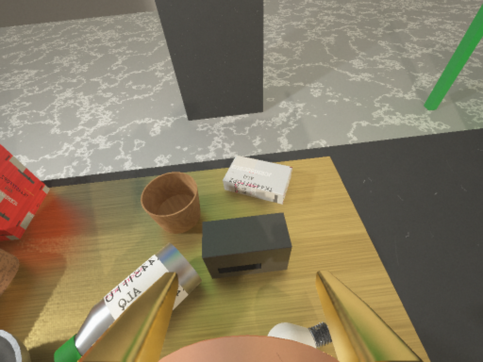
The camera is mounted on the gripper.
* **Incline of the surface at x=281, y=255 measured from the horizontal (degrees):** 90
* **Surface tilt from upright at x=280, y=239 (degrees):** 90
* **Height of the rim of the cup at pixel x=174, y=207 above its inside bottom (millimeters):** 33
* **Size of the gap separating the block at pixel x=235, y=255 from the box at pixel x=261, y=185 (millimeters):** 41
